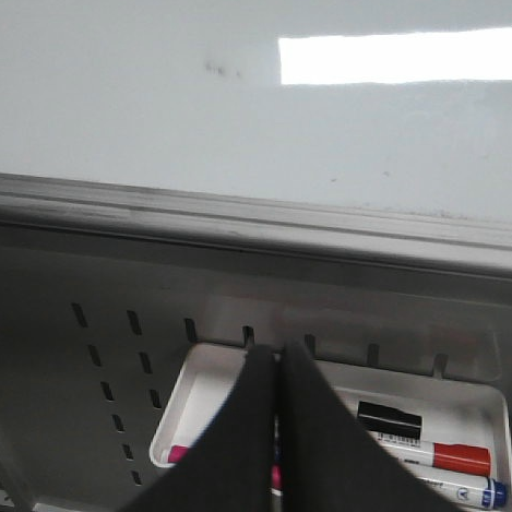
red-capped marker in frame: yes
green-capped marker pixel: not in frame
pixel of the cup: no cup in this image
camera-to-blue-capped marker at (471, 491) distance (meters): 0.295
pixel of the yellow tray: not in the image
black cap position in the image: (389, 421)
